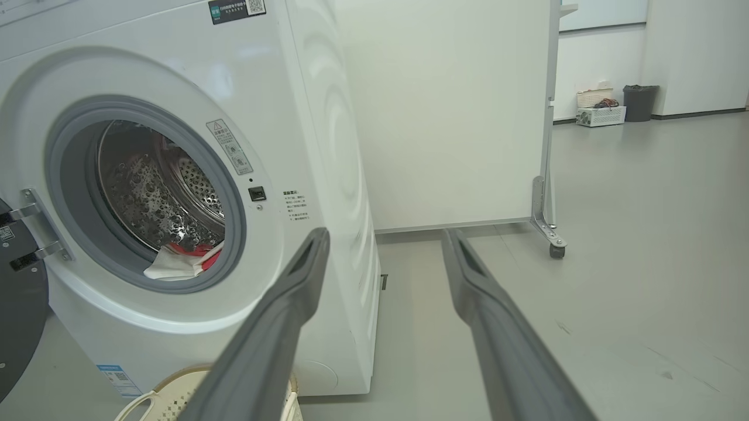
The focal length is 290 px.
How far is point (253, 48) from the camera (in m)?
0.329
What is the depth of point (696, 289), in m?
0.737
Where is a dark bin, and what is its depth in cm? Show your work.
Location: (639, 102)
Edges: (641, 86), (641, 121)
Size in pixels = 121 - 86 = 35 px
Actual size ≈ 27.3 cm
Distance = focal length × actual size / size in pixels = 290 × 27.3 / 35 = 226.2 cm
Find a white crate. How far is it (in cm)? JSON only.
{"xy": [597, 113], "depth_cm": 237.9}
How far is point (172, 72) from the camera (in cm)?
34.9
